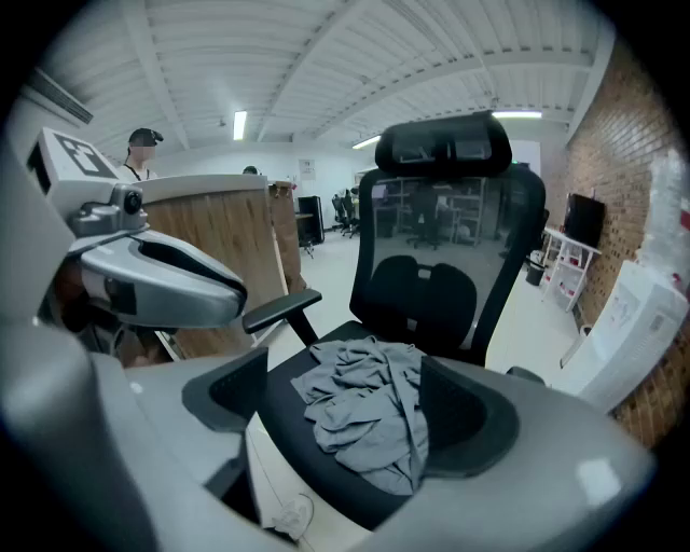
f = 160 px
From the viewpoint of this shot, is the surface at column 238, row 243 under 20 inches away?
Nope.
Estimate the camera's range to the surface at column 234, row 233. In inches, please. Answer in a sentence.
The estimated depth of the surface at column 234, row 233 from the camera is 32.3 inches.
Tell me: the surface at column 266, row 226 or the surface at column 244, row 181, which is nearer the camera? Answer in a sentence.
Between the surface at column 266, row 226 and the surface at column 244, row 181, the lens is nearest to the surface at column 244, row 181.
